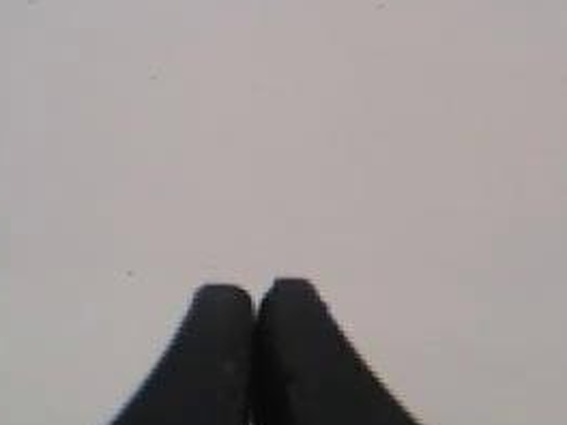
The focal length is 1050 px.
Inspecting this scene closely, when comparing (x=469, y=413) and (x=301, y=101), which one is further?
(x=301, y=101)

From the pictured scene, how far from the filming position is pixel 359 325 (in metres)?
0.38

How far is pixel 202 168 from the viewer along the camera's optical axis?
44.5 centimetres

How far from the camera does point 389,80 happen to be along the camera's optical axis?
1.678 feet

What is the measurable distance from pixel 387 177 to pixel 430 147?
0.104 feet

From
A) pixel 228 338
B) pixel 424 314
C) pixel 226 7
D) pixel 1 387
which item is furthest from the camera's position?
pixel 226 7

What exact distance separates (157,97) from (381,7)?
153 mm

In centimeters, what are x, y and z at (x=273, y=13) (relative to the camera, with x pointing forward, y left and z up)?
(55.7, 0.5, 10.6)

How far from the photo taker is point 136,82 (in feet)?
1.62

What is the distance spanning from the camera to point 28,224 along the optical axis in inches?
16.13

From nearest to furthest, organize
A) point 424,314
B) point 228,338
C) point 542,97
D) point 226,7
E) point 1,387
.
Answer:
point 228,338 < point 1,387 < point 424,314 < point 542,97 < point 226,7

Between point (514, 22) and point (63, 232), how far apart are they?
0.28m

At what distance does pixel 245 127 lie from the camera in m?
0.47

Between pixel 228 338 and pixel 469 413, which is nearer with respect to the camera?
pixel 228 338

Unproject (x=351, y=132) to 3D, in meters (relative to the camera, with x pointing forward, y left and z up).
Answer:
(0.474, -0.030, 0.036)

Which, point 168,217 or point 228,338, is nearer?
point 228,338

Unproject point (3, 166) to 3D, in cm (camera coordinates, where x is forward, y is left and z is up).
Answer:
(43.8, 11.7, 1.9)

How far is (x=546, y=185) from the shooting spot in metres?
0.45

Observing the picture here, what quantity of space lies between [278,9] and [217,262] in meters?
0.21

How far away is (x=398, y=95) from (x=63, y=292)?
198 millimetres

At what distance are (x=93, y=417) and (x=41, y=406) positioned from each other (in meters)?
0.02

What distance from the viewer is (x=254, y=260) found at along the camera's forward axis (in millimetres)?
402

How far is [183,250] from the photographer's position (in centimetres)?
40.4
